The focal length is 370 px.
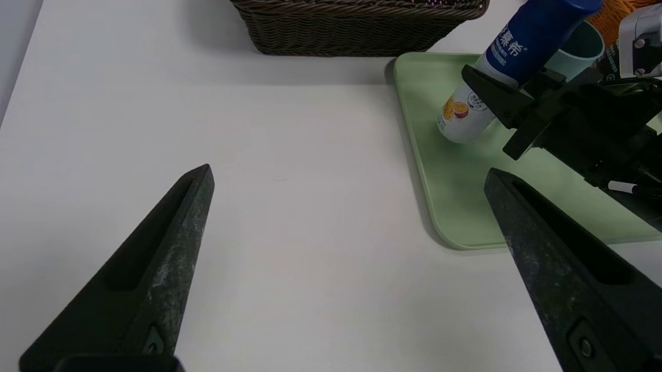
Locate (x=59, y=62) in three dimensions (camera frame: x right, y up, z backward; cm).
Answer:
(-31.0, 14.2, -40.9)

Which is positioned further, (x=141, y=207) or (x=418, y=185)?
(x=418, y=185)

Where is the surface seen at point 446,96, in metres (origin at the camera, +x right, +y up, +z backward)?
(0.147, 0.113, -0.468)

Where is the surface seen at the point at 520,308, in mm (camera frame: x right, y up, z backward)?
(181, -117, -352)

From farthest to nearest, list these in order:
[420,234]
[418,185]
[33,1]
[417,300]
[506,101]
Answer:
1. [33,1]
2. [418,185]
3. [420,234]
4. [417,300]
5. [506,101]

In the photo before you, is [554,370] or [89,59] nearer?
[554,370]

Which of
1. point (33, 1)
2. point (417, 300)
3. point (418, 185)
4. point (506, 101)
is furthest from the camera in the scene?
point (33, 1)

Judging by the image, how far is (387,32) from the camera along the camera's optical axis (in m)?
0.433

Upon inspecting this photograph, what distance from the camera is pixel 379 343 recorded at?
31.7cm

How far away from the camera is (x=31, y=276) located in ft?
0.986

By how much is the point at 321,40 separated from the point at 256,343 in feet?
1.112

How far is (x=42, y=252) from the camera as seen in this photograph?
0.311 meters

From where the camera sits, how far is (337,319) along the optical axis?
32.2 centimetres

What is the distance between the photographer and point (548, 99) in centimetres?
29.8

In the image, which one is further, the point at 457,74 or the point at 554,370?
the point at 457,74

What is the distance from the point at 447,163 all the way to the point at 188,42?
1.136ft

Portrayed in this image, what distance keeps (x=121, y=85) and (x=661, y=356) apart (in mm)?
472

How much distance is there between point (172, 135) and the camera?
38.4 centimetres

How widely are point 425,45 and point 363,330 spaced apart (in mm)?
355

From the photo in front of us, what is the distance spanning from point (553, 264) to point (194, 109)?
1.281 ft

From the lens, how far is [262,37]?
423mm

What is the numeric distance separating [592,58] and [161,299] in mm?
460

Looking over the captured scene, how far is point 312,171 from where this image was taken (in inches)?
15.30
